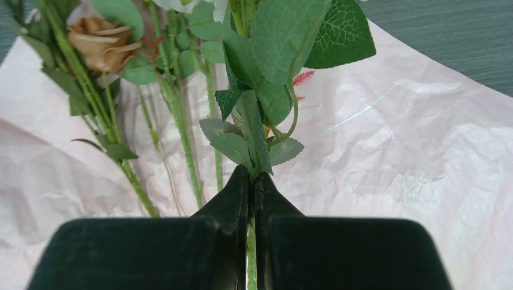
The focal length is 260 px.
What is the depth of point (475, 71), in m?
0.24
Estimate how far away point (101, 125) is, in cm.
23.7
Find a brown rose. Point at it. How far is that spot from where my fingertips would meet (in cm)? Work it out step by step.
Where the fingertips would meet: pixel (252, 175), depth: about 14.9 cm
Brown rose: pixel (98, 36), depth: about 18.9 cm
Ahead = object depth - fingertip depth = 18.9 - 14.9 = 4.0 cm
Right of the fingertips: about -11.3 cm
Down from the fingertips: about -9.7 cm
Total distance = sqrt(ahead^2 + right^2 + down^2) = sqrt(4.0^2 + (-11.3)^2 + (-9.7)^2) = 15.4 cm
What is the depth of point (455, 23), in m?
0.24
